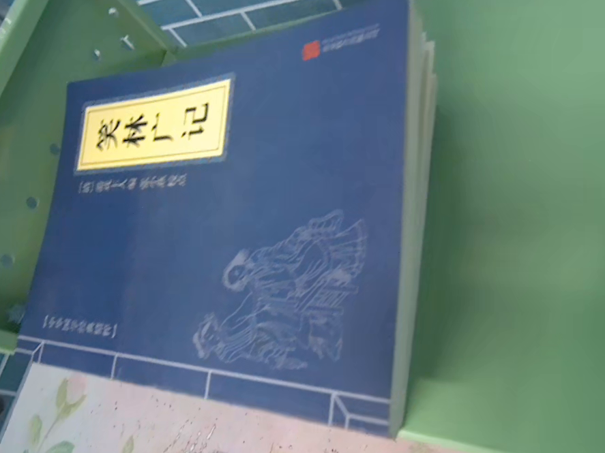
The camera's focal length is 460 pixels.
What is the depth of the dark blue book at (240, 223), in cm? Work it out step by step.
True size ≈ 13.0 cm
Opposite edges: (206, 397), (279, 31)
Size in the image = √((279 − 206)² + (397 − 31)²) = 373 px
Distance = focal length × true size / size in the image = 460 × 13.0 / 373 = 16.0 cm
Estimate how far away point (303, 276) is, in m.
0.154
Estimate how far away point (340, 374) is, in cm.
14.3
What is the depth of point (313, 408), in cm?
14.4
